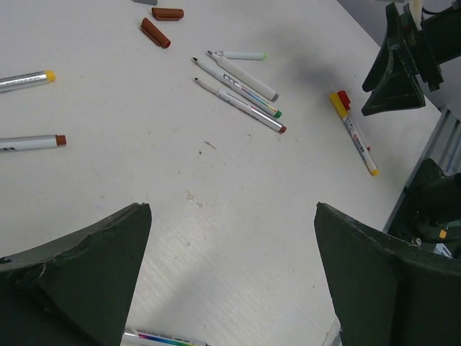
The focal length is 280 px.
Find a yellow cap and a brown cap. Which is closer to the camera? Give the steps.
Yellow cap: at (50, 75), depth ≈ 27.0 cm
Brown cap: at (149, 29), depth ≈ 34.1 cm
Compare the depths: 27.0 < 34.1
Answer: yellow cap
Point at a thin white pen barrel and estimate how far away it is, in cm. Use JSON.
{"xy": [18, 82], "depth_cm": 25.8}
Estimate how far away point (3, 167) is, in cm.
23.2
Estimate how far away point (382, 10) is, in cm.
57.3
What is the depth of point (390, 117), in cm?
49.6
